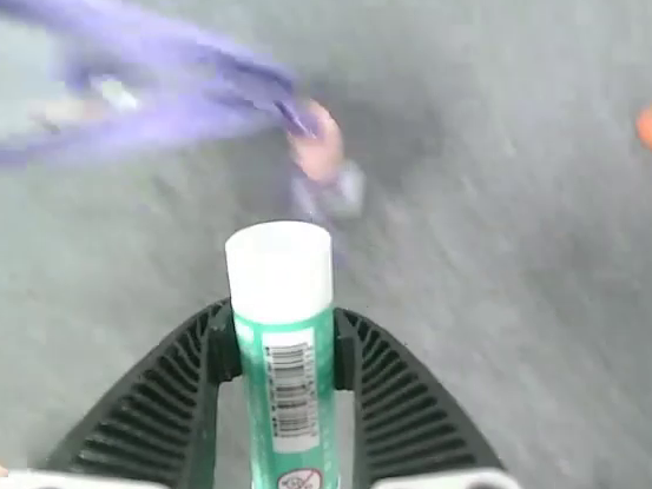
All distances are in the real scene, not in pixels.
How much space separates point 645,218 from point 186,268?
0.884 ft

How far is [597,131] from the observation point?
0.317m

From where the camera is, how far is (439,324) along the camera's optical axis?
31.2 cm

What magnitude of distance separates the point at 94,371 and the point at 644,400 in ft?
1.026

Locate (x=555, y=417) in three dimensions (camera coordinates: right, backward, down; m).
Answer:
(0.124, -0.299, 0.093)

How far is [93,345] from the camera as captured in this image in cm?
33.0

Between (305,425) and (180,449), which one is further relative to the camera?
(305,425)

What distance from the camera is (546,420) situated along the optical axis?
0.299 meters

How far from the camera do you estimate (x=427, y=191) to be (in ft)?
1.069

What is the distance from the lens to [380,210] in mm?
327

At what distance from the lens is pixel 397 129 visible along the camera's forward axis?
0.336 meters

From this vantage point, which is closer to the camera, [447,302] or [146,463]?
[146,463]

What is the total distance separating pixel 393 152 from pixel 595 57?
5.13 inches

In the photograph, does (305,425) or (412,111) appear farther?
(412,111)

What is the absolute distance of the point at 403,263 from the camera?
0.320m

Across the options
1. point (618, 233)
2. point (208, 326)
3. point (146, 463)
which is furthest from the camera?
point (618, 233)

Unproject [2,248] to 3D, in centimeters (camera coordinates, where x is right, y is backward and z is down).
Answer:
(-21.6, -35.1, 0.2)

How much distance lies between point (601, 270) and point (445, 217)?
0.089 meters

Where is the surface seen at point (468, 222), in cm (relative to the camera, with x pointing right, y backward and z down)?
(8.4, -31.9, -1.3)

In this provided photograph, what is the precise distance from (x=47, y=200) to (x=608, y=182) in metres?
0.351

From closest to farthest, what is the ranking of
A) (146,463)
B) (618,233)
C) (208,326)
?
(146,463), (208,326), (618,233)

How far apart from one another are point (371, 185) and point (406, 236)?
1.50 inches

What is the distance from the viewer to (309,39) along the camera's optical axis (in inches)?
13.72
